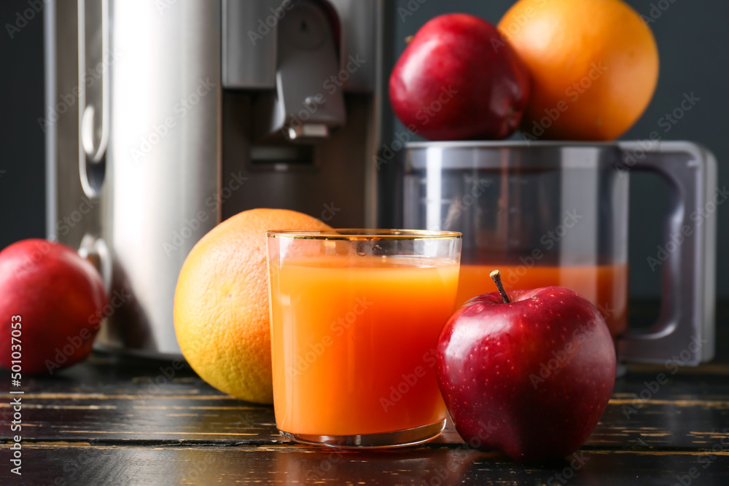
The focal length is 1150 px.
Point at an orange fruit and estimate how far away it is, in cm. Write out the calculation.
Pixel: (232, 303)
Endpoints: (219, 389), (246, 211)
Span in the image = √((246 − 219)² + (389 − 211)²) = 180 px
Real span ≈ 8.5 cm
Depth = focal length × real span / span in the image = 1150 × 8.5 / 180 = 54.3 cm
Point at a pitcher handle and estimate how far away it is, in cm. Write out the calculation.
Pixel: (679, 254)
Endpoints: (677, 363), (681, 143)
Span in the image = √((681 − 677)² + (363 − 143)²) = 220 px
Real span ≈ 12.1 cm
Depth = focal length × real span / span in the image = 1150 × 12.1 / 220 = 63.2 cm
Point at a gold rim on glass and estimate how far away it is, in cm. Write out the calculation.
Pixel: (365, 234)
Endpoints: (266, 234), (461, 234)
Span in the image = 461 − 266 = 195 px
Real span ≈ 8.5 cm
Depth = focal length × real span / span in the image = 1150 × 8.5 / 195 = 50.1 cm
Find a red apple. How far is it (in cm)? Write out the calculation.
Pixel: (526, 371)
Endpoints: (439, 382), (614, 361)
Span in the image = √((614 − 439)² + (382 − 361)²) = 176 px
Real span ≈ 7.2 cm
Depth = focal length × real span / span in the image = 1150 × 7.2 / 176 = 47.0 cm
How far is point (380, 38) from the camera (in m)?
0.65
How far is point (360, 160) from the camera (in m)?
0.67
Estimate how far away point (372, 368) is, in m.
0.49
